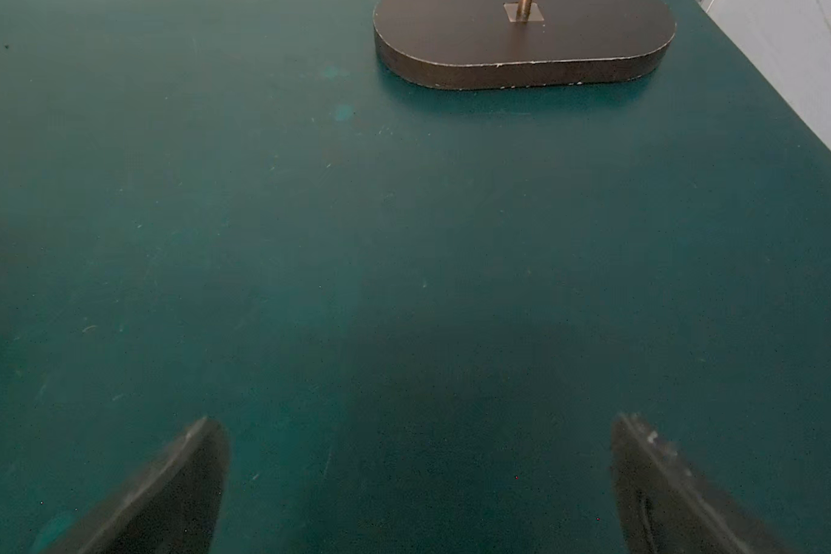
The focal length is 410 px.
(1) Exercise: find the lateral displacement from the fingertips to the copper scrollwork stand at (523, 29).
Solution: Right 8.6 centimetres.
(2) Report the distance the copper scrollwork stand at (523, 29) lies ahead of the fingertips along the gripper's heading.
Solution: About 26.3 centimetres.
